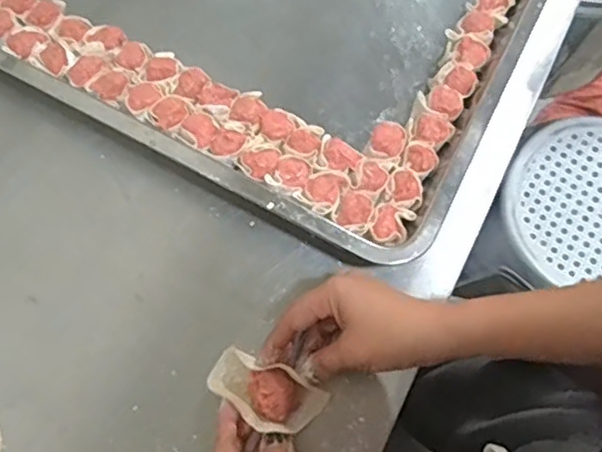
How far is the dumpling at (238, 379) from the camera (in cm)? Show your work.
Edges: (216, 360), (311, 422)
Actual size ≈ 8.2 cm
Size in the image = √((311 − 216)² + (422 − 360)²) = 113 px
Focal length ≈ 630 px
Depth = focal length × actual size ÷ size in the image = 630 × 8.2 ÷ 113 = 45.7 cm
